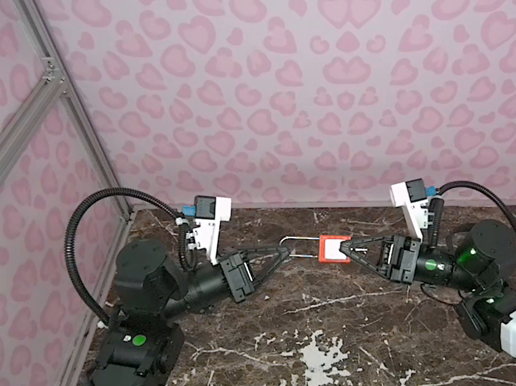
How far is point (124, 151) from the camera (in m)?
1.134
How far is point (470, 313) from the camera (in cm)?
61.5
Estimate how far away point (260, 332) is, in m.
0.992
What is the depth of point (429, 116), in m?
1.072
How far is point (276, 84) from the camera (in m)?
1.004
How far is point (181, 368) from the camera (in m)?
0.941
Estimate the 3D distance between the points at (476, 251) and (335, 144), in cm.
62.6
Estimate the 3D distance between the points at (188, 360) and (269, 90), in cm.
60.6
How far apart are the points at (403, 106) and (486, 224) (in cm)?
54.8
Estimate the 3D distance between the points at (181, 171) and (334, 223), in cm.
41.5
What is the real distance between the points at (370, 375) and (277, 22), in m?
0.730
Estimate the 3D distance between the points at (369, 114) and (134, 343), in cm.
75.2
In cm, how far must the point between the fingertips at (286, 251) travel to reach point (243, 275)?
7.6
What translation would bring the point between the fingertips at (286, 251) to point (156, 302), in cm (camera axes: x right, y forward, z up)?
-14.8, -10.8, -5.9
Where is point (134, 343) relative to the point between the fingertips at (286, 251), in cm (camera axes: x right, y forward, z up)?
-16.9, -12.0, -10.6
